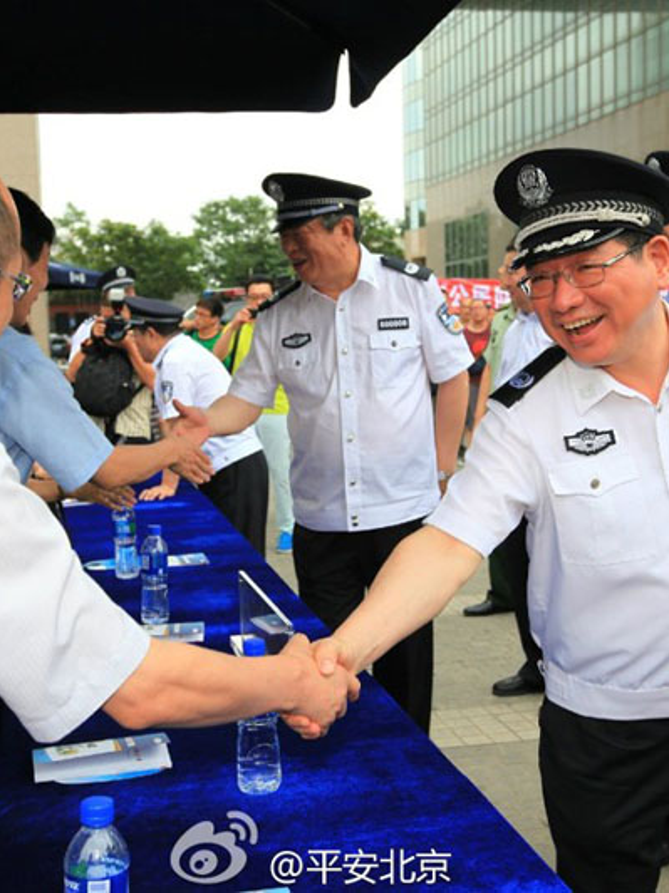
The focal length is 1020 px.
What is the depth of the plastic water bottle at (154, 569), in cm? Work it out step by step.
Edges: (154, 524), (154, 626)
Real size ~ 32.5 cm
Apparent size = 626 - 524 = 102 px
Distance from the camera = focal length * real size / apparent size = 1020 * 32.5 / 102 = 325.0 cm
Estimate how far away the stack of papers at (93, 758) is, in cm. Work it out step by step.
Edges: (32, 770), (170, 752)
Real size ~ 28.3 cm
Apparent size = sqrt((170 - 32)**2 + (770 - 752)**2) = 139 px
Distance from the camera = focal length * real size / apparent size = 1020 * 28.3 / 139 = 207.7 cm
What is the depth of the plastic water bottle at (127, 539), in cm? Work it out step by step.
Edges: (123, 508), (128, 580)
Real size ~ 25.5 cm
Apparent size = sqrt((128 - 123)**2 + (580 - 508)**2) = 72 px
Distance from the camera = focal length * real size / apparent size = 1020 * 25.5 / 72 = 361.2 cm
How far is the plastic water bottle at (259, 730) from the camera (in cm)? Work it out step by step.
Edges: (259, 637), (259, 795)
Real size ~ 31.9 cm
Apparent size = 795 - 637 = 158 px
Distance from the camera = focal length * real size / apparent size = 1020 * 31.9 / 158 = 205.9 cm
